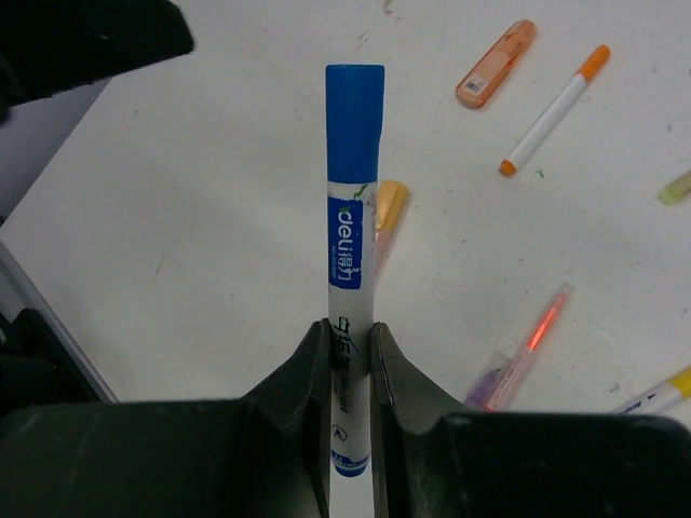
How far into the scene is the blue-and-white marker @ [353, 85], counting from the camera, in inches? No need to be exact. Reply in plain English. Looking through the camera, the blue-and-white marker @ [353, 85] is about 4 in away.
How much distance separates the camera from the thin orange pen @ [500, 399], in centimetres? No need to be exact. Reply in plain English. The camera is separated from the thin orange pen @ [500, 399] by 29 cm.
